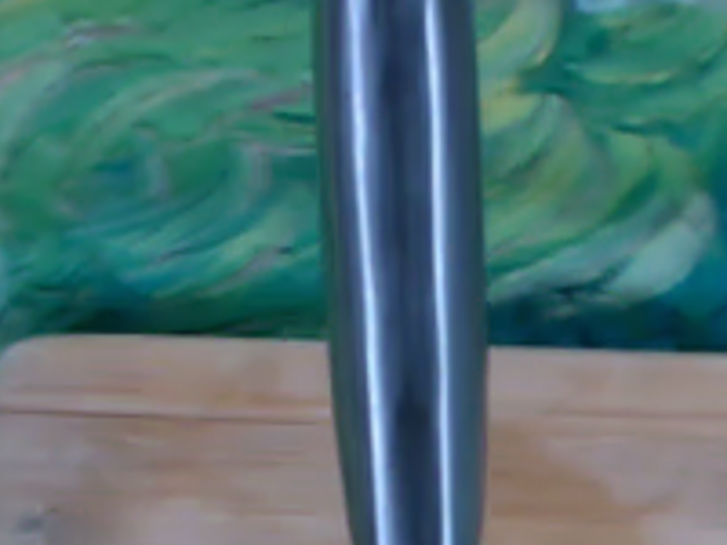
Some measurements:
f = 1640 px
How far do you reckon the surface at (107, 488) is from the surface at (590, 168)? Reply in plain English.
It's about 11.6 cm.
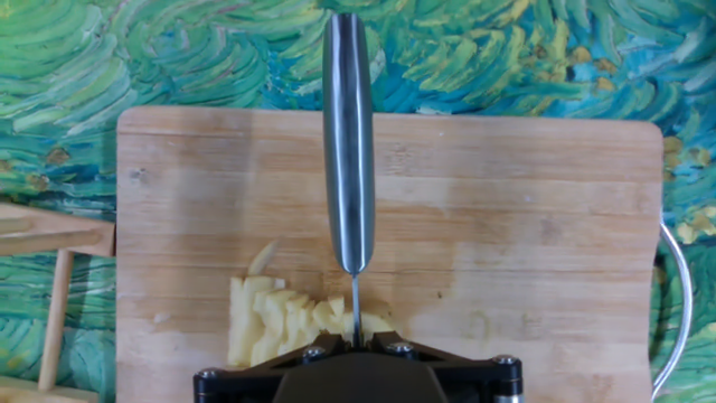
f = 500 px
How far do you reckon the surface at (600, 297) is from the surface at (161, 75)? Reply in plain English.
It's about 31.5 cm.
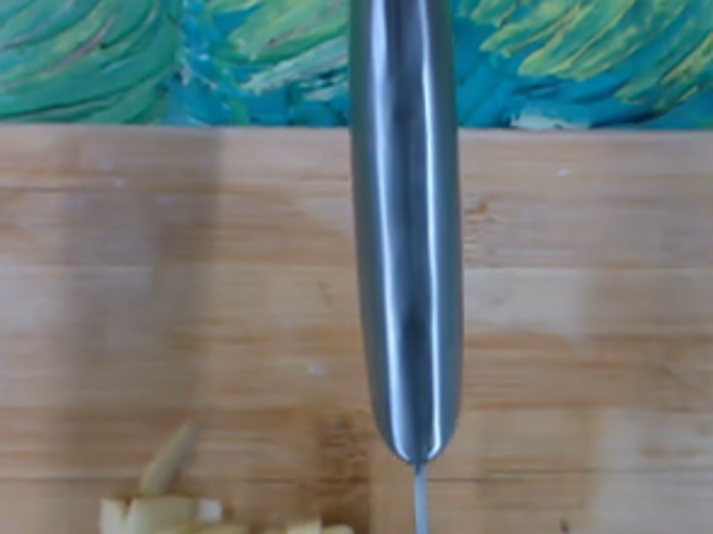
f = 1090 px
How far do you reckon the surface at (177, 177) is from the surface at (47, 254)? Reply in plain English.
It's about 4.2 cm.
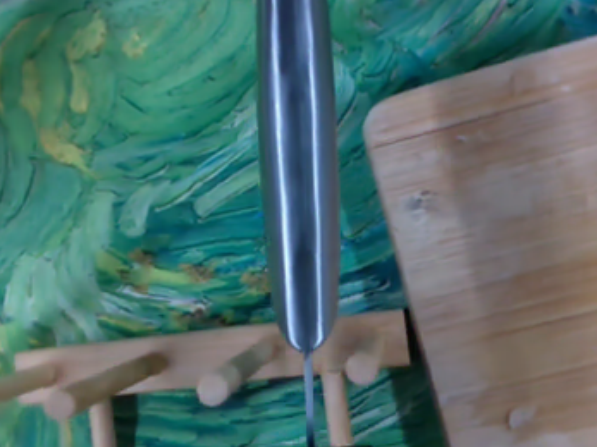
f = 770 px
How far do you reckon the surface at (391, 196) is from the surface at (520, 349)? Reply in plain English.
It's about 7.4 cm.
